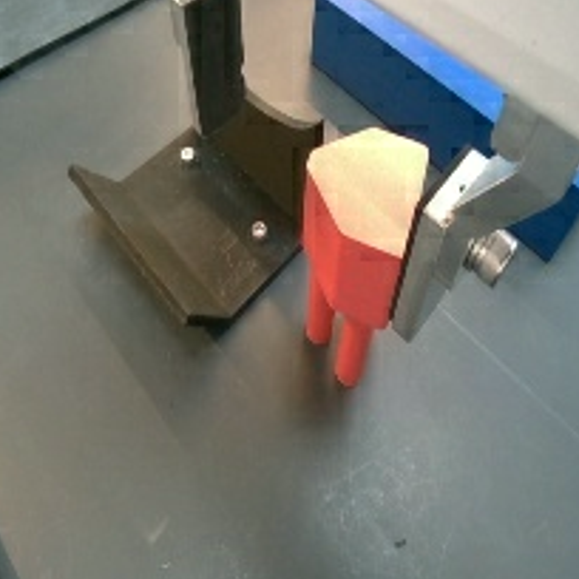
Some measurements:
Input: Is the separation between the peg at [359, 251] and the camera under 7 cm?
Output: Nope.
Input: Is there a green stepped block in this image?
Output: Nope.
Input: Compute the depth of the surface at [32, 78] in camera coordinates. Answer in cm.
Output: I'd say 37 cm.
